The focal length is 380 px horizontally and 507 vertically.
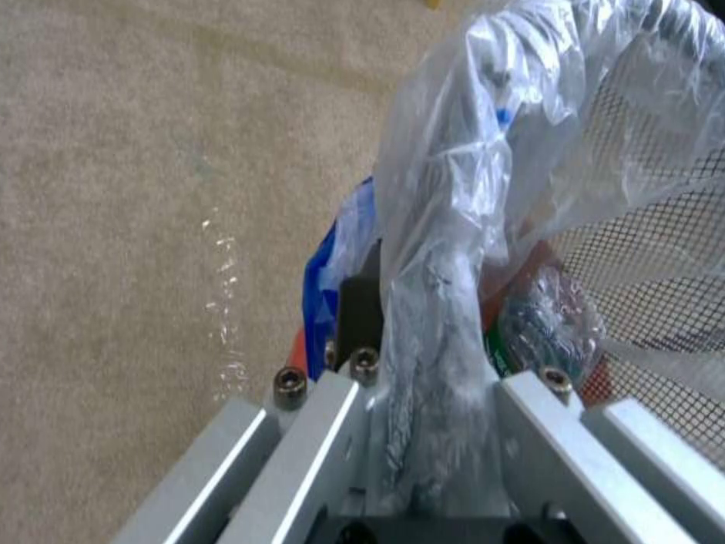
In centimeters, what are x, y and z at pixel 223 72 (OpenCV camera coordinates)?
(-22.9, -24.5, 61.3)

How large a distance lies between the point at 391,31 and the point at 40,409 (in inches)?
32.49

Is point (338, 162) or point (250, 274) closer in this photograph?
point (250, 274)

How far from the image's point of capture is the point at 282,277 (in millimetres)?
513

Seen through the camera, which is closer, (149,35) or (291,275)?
(291,275)

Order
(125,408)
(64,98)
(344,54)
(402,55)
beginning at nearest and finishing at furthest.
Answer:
(125,408), (64,98), (344,54), (402,55)

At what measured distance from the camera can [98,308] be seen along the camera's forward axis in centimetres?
40.9

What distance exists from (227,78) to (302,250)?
10.37 inches

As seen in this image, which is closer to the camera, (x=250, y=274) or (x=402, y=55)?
(x=250, y=274)

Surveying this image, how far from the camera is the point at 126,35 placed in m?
0.561

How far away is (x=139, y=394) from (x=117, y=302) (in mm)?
85

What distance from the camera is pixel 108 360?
15.52 inches

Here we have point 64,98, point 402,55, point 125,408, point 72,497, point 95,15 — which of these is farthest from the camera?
point 402,55

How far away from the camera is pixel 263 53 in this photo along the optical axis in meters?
0.672

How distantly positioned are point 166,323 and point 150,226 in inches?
3.98

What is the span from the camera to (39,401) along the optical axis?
1.180ft

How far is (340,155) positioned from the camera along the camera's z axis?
2.130 feet

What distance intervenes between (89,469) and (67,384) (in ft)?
0.228

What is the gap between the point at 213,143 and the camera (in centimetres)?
55.1

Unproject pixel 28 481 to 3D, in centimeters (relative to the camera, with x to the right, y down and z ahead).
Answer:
(-30.2, 14.3, 33.6)

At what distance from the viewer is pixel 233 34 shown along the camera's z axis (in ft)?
2.157

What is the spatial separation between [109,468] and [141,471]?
29mm

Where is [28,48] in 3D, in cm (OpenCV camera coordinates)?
(-44.0, -22.1, 48.8)
